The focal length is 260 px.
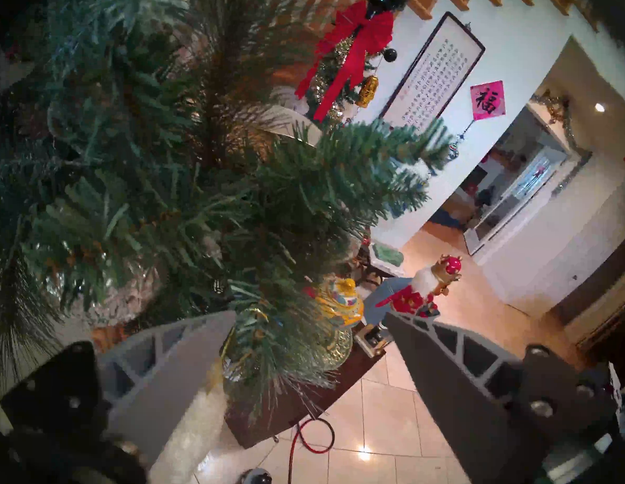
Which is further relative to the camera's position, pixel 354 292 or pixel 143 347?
pixel 354 292

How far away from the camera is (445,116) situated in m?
1.460

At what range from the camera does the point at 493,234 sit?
3.511m

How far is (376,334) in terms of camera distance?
2.380 feet

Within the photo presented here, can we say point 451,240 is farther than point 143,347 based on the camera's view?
Yes

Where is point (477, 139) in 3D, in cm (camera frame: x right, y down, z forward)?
(106.9, -66.8, 152.5)

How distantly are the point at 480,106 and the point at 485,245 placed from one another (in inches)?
111.27

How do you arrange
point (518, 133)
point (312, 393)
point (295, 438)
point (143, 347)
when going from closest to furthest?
point (143, 347) → point (312, 393) → point (295, 438) → point (518, 133)

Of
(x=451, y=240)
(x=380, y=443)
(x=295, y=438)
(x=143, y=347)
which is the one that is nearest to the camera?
(x=143, y=347)

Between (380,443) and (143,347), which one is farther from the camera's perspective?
(380,443)

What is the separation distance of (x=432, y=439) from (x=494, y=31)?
2.415m

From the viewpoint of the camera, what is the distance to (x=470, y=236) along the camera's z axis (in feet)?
12.865

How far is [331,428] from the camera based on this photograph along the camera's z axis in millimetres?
1169

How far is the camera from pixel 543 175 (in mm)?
2974

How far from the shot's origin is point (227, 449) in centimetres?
91.1

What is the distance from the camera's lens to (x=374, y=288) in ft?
6.525

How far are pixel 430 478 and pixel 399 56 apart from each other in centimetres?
230.9

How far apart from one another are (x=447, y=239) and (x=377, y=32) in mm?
3643

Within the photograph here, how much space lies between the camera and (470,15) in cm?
107.8

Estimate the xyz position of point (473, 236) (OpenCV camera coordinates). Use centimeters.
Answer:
(257.7, -8.7, 388.7)

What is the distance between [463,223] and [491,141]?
9.631 ft

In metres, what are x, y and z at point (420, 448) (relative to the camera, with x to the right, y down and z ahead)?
(0.626, 1.192, 1.273)

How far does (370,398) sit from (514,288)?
295.5 cm
